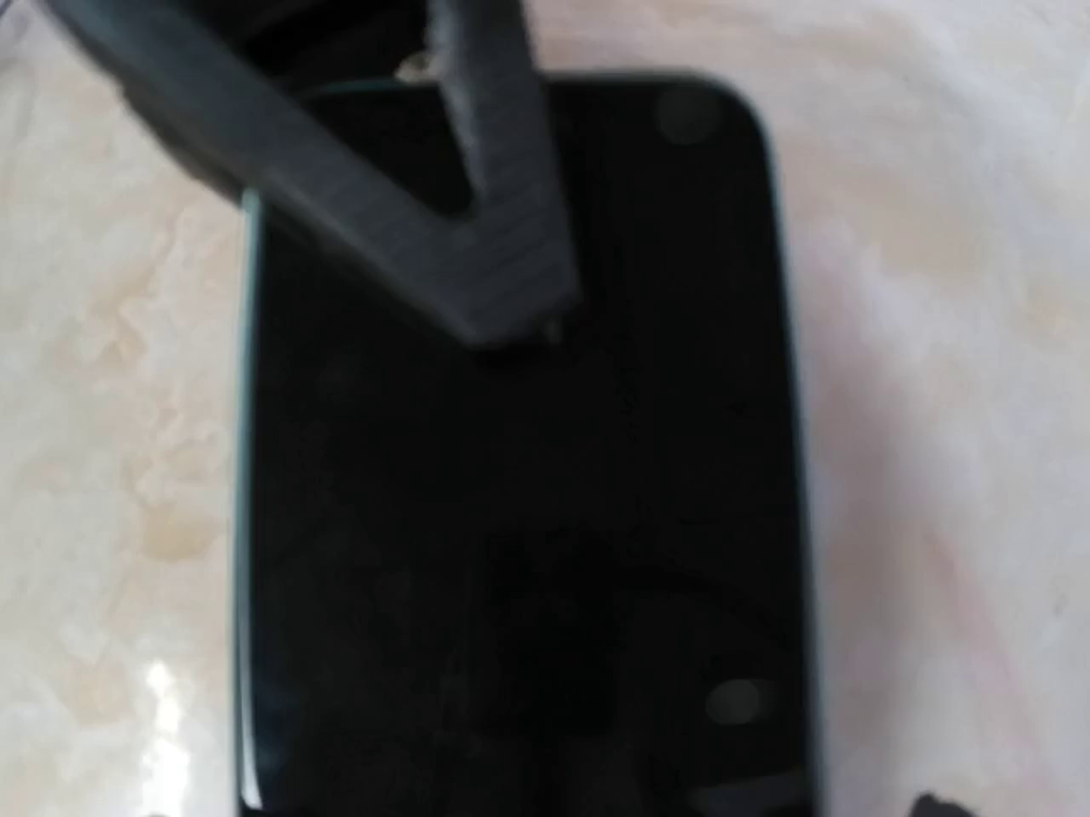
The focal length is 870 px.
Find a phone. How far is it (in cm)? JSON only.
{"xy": [523, 574], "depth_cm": 10.1}
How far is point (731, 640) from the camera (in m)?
0.099
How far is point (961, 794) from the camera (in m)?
0.135
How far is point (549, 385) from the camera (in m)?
0.105
